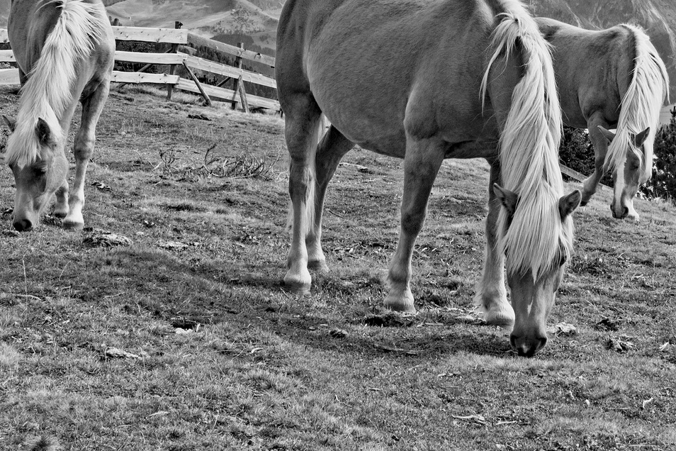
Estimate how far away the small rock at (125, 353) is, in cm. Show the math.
Endpoints: (104, 352), (140, 356)
Actual span ≈ 29.3 cm
Apparent span = √((140 − 104)² + (356 − 352)²) = 36 px
Focal length ≈ 990 px
Distance from the camera = focal length × actual span ÷ apparent span = 990 × 29.3 ÷ 36 = 805.8 cm
